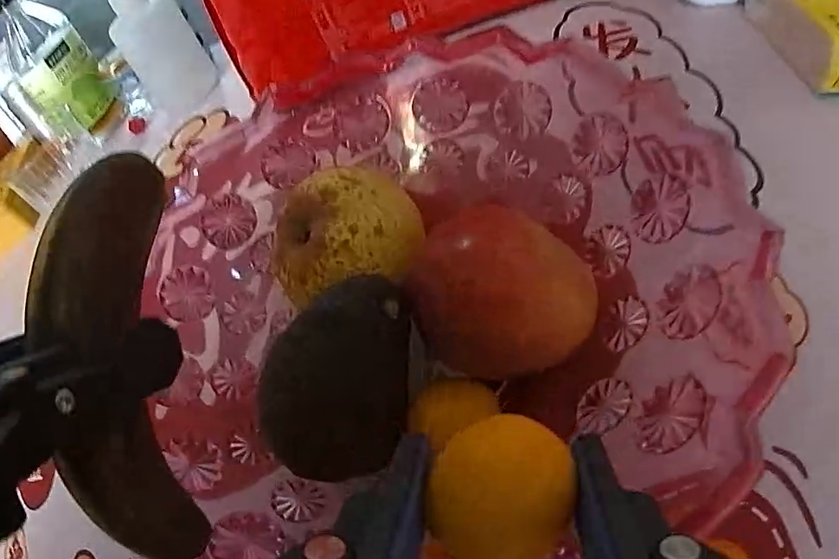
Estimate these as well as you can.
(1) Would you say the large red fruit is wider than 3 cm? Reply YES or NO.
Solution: YES
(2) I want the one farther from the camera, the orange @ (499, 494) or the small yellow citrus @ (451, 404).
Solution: the small yellow citrus
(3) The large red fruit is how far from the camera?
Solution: 17.4 cm
